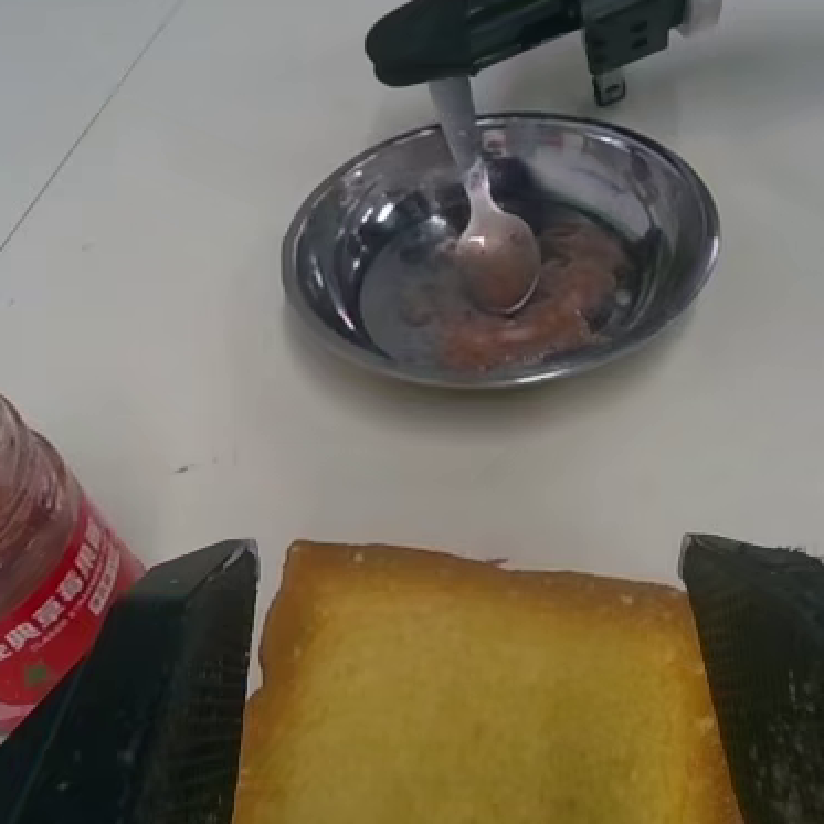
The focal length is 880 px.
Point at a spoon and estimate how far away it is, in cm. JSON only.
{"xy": [495, 252], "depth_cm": 29.3}
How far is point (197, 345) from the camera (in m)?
0.303
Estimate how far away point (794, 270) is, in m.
0.276
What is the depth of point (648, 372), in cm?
26.1
